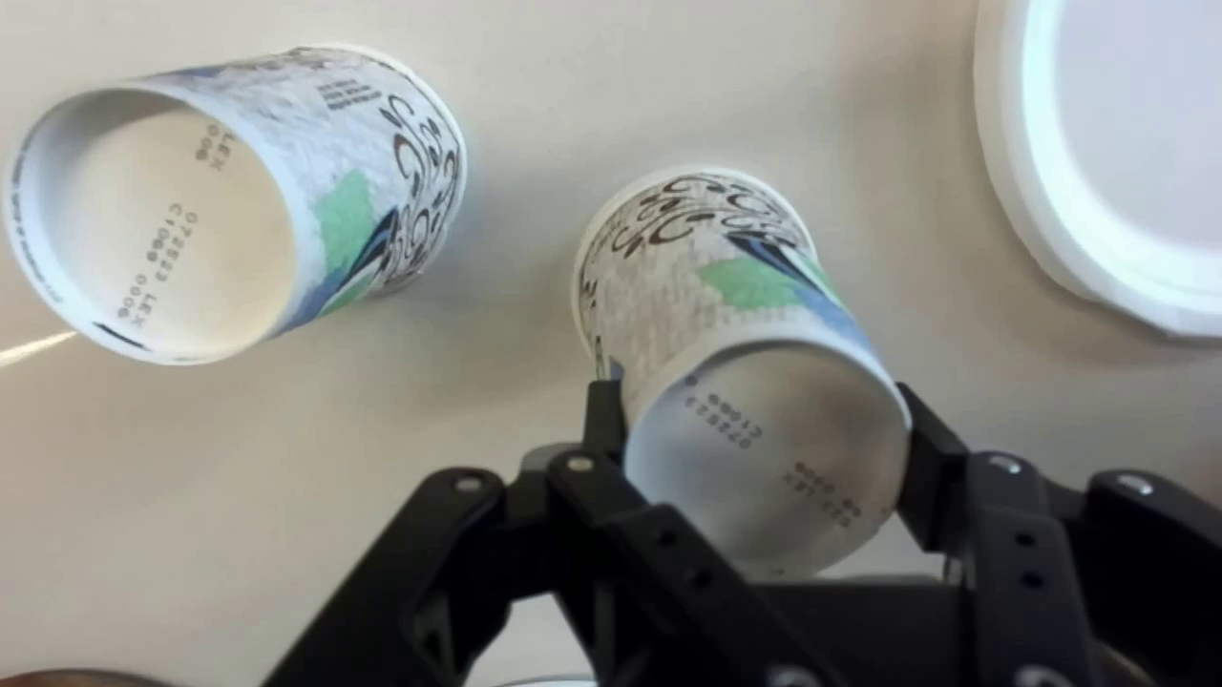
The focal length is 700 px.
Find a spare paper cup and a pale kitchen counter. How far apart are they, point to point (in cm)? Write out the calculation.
Spare paper cup: at (239, 210), depth ≈ 15.2 cm
Pale kitchen counter: at (506, 363), depth ≈ 28.1 cm
Offset in the image plane ≈ 5.3 cm
Depth offset = 28.1 - 15.2 = 12.9 cm
Total distance = √(offset in the image plane² + depth offset²) = √(5.3² + 12.9²) = 13.9 cm
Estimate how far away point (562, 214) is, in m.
0.260
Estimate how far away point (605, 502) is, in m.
0.109
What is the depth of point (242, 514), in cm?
30.3
